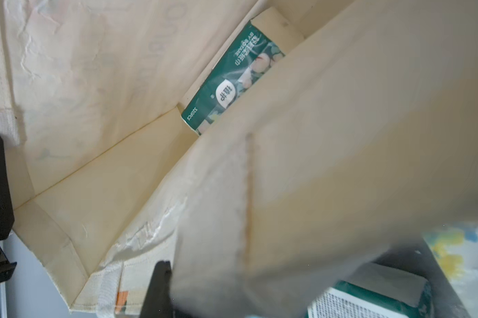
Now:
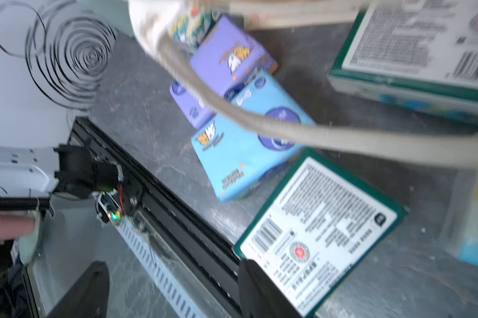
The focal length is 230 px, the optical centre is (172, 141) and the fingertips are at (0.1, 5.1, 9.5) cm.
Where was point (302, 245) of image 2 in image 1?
out of view
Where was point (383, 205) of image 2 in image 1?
[391, 310]
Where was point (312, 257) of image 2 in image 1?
out of view
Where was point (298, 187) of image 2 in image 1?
[317, 312]
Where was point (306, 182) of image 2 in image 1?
[319, 304]
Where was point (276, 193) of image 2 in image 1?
out of view
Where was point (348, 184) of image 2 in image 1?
[351, 297]
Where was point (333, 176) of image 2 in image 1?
[334, 291]
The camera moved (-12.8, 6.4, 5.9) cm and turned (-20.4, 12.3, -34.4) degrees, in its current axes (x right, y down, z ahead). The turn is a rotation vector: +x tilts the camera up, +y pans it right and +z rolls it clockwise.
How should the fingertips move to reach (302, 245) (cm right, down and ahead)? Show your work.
Same point in image 1: out of view, so can't triangulate
Estimated depth ≈ 22.3 cm
Right of the camera ≈ 12.7 cm
Down from the camera ≈ 9.5 cm
From the fingertips = (right, down, depth) - fingertips = (12.7, 9.5, 22.3) - (0.1, 5.1, 9.5) = (12.6, 4.4, 12.8) cm
Between the fingers? no
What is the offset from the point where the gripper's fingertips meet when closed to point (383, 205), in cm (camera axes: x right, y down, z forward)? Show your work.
Same point in image 1: (391, 310)
Lens distortion: small
Without the rotation = (391, 310) rotated by (20.4, -12.3, 34.4) degrees = (212, 250)
Disparity in x = 212 - 383 = -171 px
Pixels from centre = 212 - 172 = 40 px
Depth = (focal length · move right - pixels from centre · move ahead) / disparity = (230 · (-12.8) - 40 · 5.9) / (-171) = (-2944 - 236) / (-171) = -3180 / (-171) = 18.6 cm
Right of the camera ≈ 17.2 cm
Down from the camera ≈ 4.9 cm
From the fingertips = (right, down, depth) - fingertips = (17.2, 4.9, 18.6) - (0.1, 5.1, 9.5) = (17.1, -0.2, 9.1) cm
Between the fingers? no
